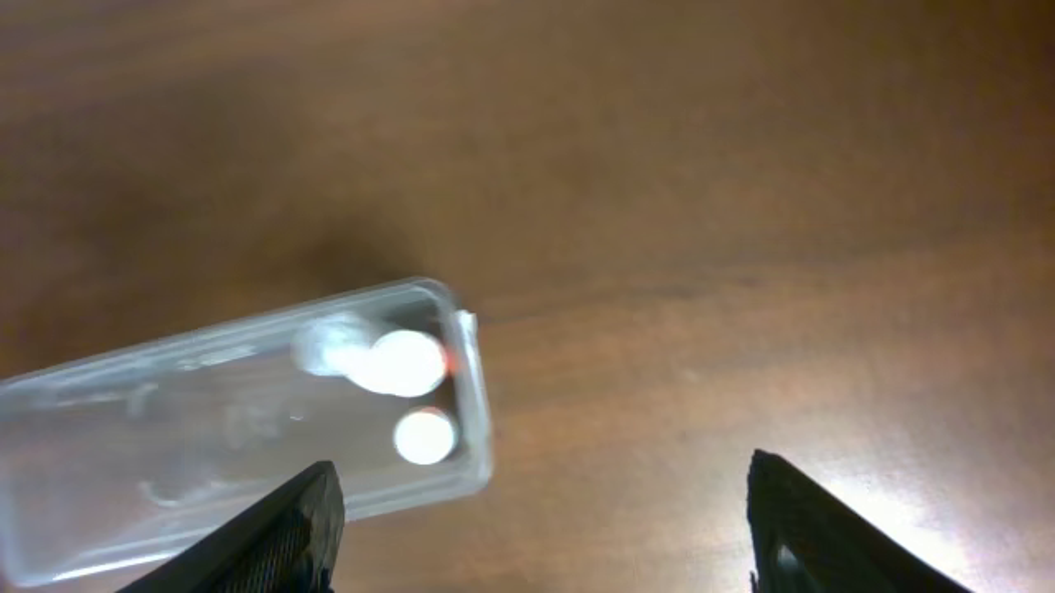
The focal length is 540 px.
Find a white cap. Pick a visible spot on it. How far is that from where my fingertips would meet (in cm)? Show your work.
Where the fingertips would meet: at (521, 490), depth ~ 9.5 cm
White cap: at (422, 435), depth ~ 30.4 cm
Ahead = object depth - fingertip depth = 30.4 - 9.5 = 20.9 cm
Right of the fingertips ~ -5.7 cm
Down from the fingertips ~ 4.5 cm
Total distance = sqrt(ahead**2 + right**2 + down**2) = sqrt(20.9**2 + (-5.7)**2 + 4.5**2) = 22.1 cm
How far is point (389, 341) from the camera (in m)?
0.281
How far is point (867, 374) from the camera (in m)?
0.399
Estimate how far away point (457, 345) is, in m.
0.326
